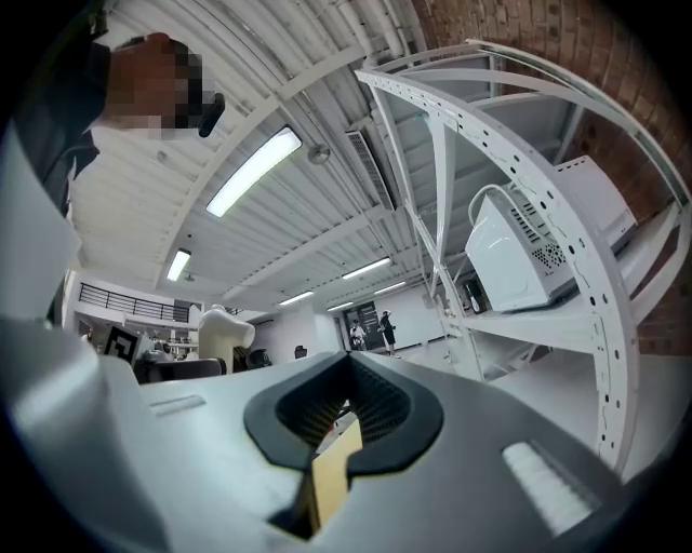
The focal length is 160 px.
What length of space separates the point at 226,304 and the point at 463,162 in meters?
5.29

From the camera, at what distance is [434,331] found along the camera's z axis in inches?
175.71

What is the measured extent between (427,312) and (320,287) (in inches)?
131.78

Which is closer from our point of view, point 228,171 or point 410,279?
point 228,171

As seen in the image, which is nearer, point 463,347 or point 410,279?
point 463,347

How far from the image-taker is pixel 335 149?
1507 mm

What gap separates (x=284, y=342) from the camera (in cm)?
455.7

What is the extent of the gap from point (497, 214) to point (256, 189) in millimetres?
2157

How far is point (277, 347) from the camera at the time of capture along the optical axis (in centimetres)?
456.2

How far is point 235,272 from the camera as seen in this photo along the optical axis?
3.10m

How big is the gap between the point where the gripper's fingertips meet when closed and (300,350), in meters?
5.08

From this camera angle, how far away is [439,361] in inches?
119.08

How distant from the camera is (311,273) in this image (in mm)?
3971

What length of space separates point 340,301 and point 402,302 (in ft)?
6.45

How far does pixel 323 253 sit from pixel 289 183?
1.70m

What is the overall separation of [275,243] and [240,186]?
1.53 metres

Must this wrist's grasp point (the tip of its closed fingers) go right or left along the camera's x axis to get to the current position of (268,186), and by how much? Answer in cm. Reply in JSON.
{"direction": "left", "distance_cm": 95.5}

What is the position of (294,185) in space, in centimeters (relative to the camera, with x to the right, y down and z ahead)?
(-67.3, -102.9, 177.2)

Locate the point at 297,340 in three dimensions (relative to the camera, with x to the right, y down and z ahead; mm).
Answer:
(-1572, 2101, 4507)

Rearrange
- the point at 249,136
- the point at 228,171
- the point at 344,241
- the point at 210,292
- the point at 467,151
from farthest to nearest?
the point at 210,292 → the point at 344,241 → the point at 228,171 → the point at 249,136 → the point at 467,151

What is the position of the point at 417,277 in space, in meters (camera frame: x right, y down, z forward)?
(2.091, 0.203, 4.837)

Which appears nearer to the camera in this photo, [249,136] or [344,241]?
[249,136]

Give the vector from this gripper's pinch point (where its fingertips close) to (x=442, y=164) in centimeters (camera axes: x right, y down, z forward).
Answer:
(23.2, -31.2, 21.9)

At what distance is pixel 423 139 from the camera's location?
2.083 feet

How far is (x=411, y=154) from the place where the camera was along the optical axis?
0.71 meters

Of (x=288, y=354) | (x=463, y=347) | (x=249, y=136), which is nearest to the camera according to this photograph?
(x=249, y=136)

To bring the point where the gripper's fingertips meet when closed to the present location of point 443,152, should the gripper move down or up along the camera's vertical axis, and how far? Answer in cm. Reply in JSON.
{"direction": "up", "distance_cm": 31.6}
